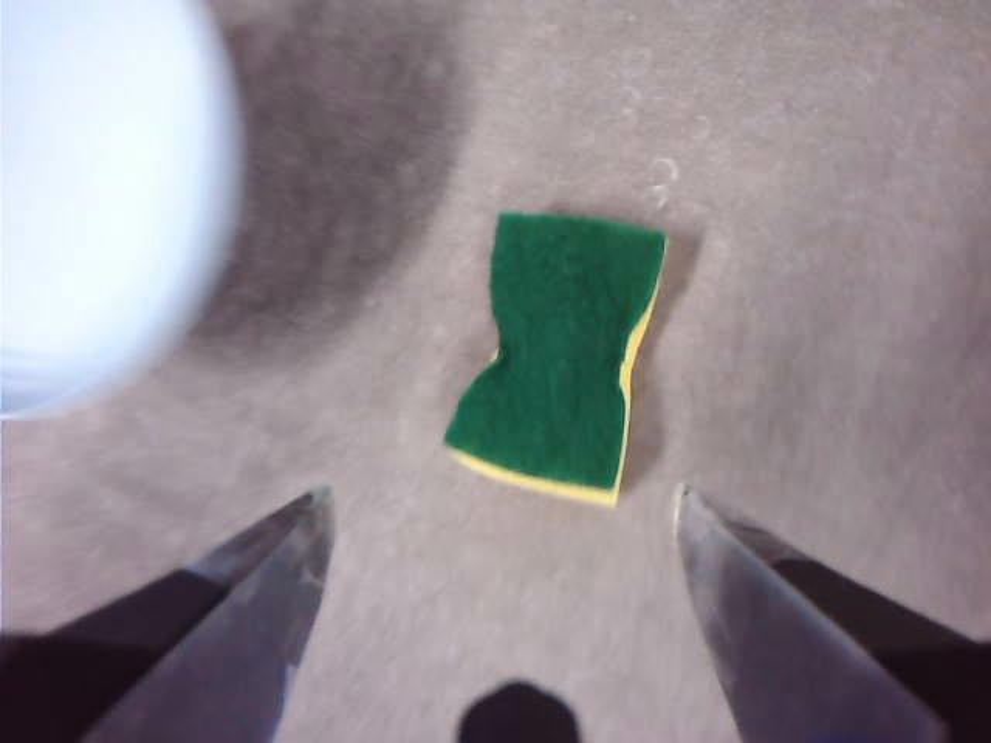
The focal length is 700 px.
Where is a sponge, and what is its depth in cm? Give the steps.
Pixel: (542, 421)
Edges: (527, 486), (581, 217)
Apparent span = sqrt((581 - 527)^2 + (486 - 217)^2) = 274 px
Physical span: about 10.1 cm
Distance = focal length * physical span / apparent span = 700 * 10.1 / 274 = 25.8 cm
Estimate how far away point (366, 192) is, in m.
0.33
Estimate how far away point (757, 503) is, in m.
0.26
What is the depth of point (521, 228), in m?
0.27
